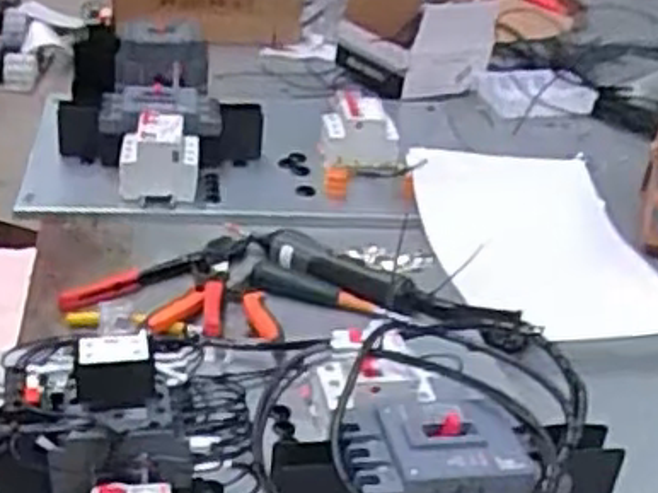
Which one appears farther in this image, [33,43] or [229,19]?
[33,43]

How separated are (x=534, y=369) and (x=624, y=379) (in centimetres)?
17.8

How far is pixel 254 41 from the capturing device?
1.43m

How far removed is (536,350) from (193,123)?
0.48 m

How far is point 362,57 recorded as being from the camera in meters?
1.32

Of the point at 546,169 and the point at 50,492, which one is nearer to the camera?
the point at 50,492

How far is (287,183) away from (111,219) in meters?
0.21

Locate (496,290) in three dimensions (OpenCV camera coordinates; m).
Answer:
(0.184, 0.050, 1.118)

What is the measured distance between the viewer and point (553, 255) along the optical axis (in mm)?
1105

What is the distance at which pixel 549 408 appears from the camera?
0.68m

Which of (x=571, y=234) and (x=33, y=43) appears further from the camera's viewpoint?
(x=33, y=43)

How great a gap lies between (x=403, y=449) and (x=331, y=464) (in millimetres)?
47

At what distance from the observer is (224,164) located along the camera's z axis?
108.5 centimetres

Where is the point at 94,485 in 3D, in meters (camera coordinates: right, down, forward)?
(-0.134, 0.136, 0.550)

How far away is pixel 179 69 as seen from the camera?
1.07 m

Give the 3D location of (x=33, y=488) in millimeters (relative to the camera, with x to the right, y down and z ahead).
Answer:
(-173, 141, 561)

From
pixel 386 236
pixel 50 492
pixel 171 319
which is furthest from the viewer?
pixel 386 236

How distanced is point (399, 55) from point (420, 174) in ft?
0.89

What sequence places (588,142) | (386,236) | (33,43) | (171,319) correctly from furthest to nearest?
(33,43)
(588,142)
(386,236)
(171,319)

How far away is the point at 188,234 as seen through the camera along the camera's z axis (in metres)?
0.97

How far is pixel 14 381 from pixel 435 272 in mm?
472

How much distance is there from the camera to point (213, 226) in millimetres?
973

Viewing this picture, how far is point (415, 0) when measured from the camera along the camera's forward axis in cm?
140.7
